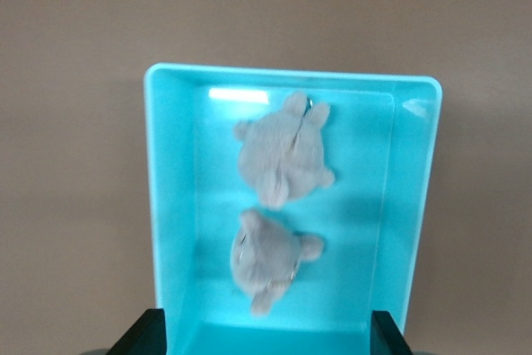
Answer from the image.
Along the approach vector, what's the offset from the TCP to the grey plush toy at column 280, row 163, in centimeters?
16.4cm.
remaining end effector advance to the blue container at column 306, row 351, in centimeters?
24.3cm.
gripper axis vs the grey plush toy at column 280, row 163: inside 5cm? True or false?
False.
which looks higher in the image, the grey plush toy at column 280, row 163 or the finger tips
The grey plush toy at column 280, row 163.
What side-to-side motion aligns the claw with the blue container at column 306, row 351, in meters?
Right by 0.030m.
